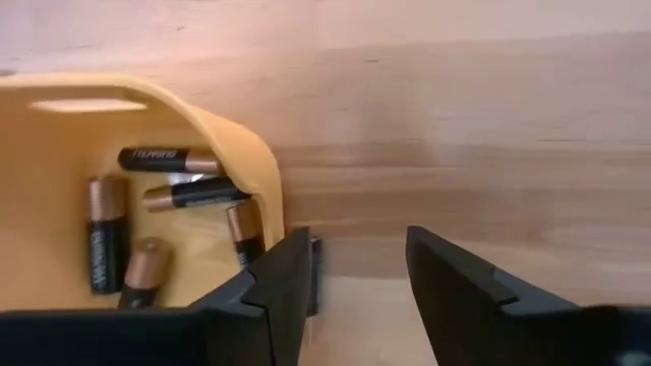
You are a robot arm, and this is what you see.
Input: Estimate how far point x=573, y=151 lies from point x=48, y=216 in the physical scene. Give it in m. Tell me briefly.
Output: 0.204 m or so.
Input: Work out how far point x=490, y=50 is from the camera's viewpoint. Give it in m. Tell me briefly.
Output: Estimated at 0.115 m.
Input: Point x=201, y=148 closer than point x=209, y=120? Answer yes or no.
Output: No.
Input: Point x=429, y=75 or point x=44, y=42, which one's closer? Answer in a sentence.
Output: Point x=429, y=75 is closest.
